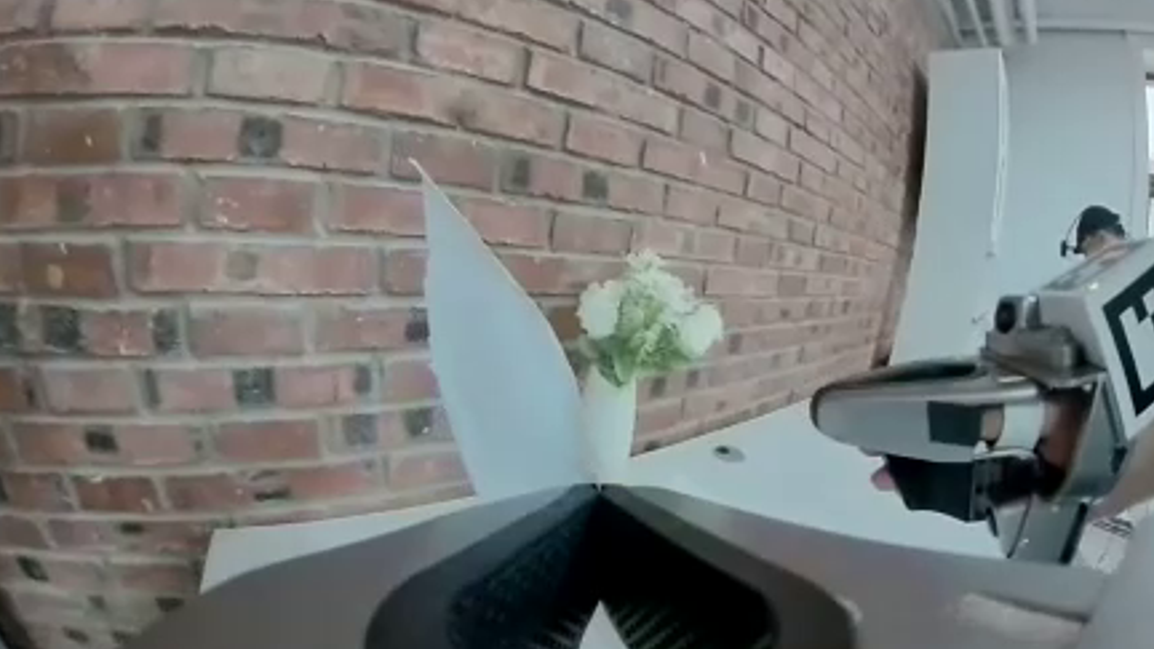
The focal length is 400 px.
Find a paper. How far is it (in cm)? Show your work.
Location: (508, 385)
Opposite edges: (432, 352), (543, 315)
Apparent span = sqrt((543 - 432)^2 + (352 - 315)^2) = 117 px
Actual span: about 4.0 cm
Distance from the camera = focal length * actual span / apparent span = 400 * 4.0 / 117 = 13.7 cm
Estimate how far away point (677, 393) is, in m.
0.68
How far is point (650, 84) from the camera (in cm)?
51.7
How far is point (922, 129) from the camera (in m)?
1.34
